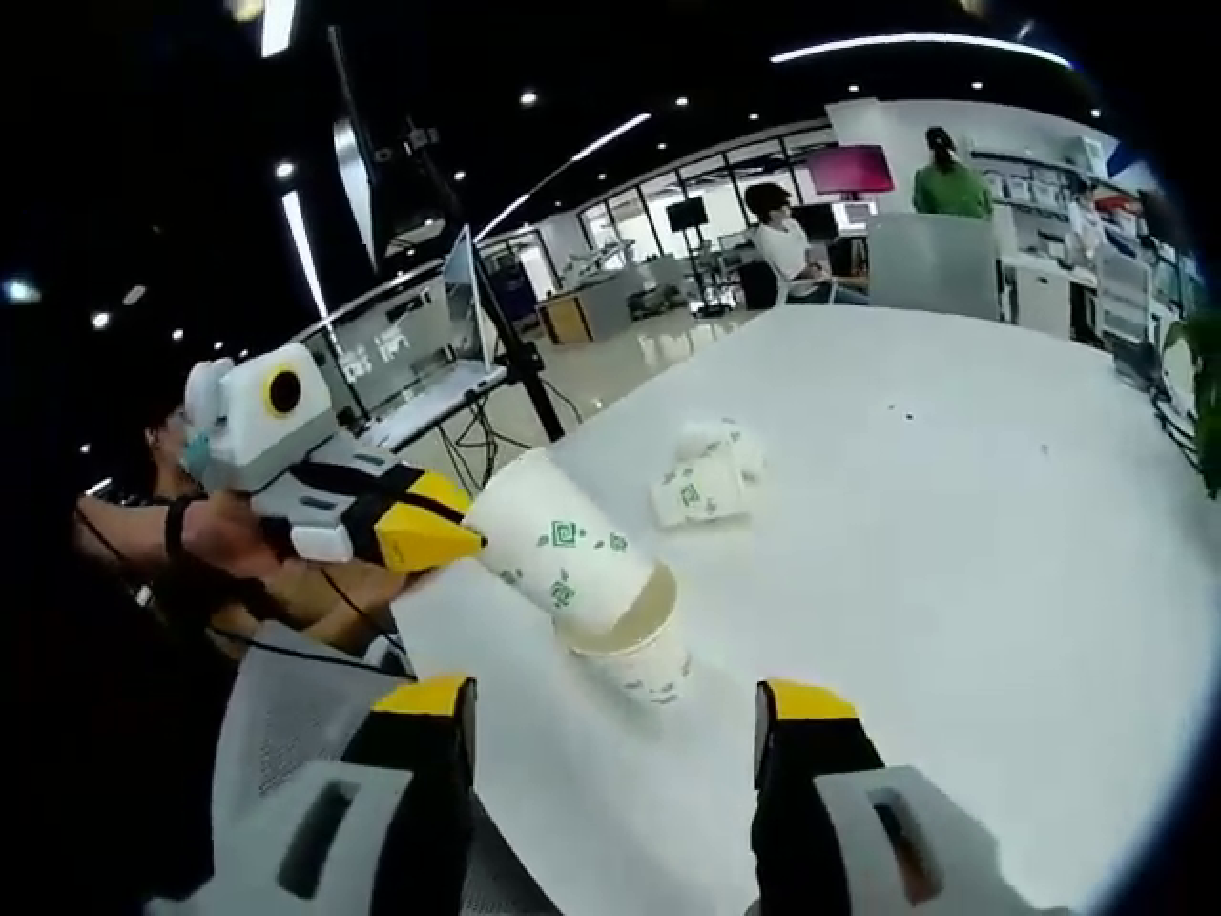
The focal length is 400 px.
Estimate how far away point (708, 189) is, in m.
4.107
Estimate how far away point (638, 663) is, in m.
0.206
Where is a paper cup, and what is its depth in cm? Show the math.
Location: (554, 544)
Endpoints: (516, 588), (595, 508)
Apparent size = √((595 − 516)² + (588 − 508)²) = 112 px
True size ≈ 5.4 cm
Depth = focal length × true size ÷ apparent size = 400 × 5.4 ÷ 112 = 19.3 cm
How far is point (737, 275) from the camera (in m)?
3.909
